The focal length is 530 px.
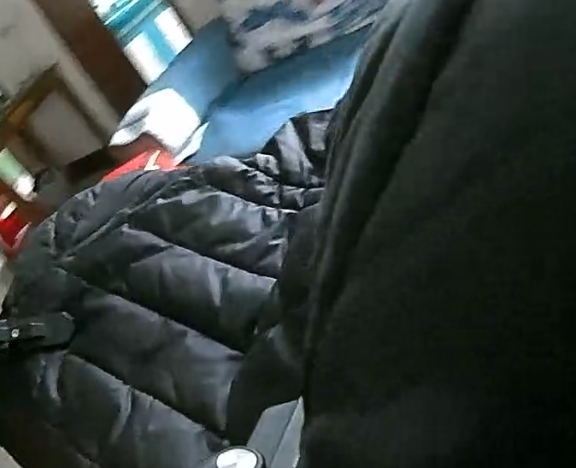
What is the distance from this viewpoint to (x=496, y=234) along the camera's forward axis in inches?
2.36

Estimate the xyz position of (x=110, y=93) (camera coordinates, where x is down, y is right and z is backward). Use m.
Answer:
(-0.674, -0.921, -2.478)

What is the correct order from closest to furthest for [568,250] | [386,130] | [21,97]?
[568,250], [386,130], [21,97]

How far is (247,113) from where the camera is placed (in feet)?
4.707

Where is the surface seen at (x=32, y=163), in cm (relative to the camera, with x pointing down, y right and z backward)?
(-39.8, -159.1, -291.8)

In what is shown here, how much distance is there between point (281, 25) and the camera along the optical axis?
1.581 meters

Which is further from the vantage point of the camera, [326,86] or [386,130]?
[326,86]

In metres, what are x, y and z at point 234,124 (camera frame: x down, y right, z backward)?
(-0.295, -0.154, -1.424)

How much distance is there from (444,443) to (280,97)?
1.391 m

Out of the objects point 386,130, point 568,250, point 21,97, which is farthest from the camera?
point 21,97

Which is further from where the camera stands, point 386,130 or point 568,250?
point 386,130

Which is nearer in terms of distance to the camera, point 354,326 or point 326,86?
point 354,326

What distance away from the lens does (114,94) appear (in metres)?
2.483

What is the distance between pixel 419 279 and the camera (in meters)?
0.067

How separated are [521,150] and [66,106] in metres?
2.958

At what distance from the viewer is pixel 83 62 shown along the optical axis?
7.744 feet

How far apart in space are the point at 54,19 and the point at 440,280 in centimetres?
264.2

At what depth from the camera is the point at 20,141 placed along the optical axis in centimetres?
283.6

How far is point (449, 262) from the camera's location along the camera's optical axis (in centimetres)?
6.4

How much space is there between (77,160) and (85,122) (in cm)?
30.8

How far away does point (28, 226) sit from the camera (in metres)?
2.813

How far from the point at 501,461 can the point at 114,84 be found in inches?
105.12
